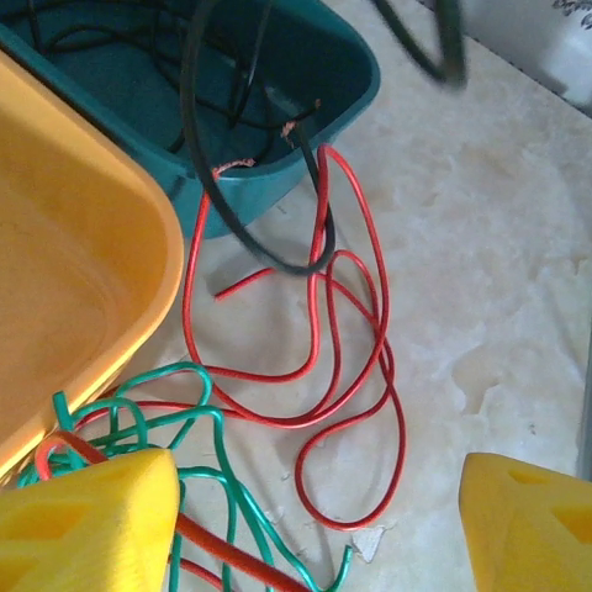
What move in the plane normal to the approach direction makes the tool tip face the teal plastic tray at pixel (316, 58) head-on, in centimetres? No need to be exact. Reply in plain English.
=> Slide 0 cm left and 8 cm up.
Before grasping the orange tray at pixel (56, 243), does the gripper need to go left?
=> yes
The teal plastic tray at pixel (316, 58): still ahead of the fingertips after they advance 20 cm in the direction they face?
=> yes
What is the forward (approach-axis) distance from the jaw tips to the orange tray at pixel (56, 243), in centimetres? No need to be exact. Reply in plain English.
=> Close to 14 cm.
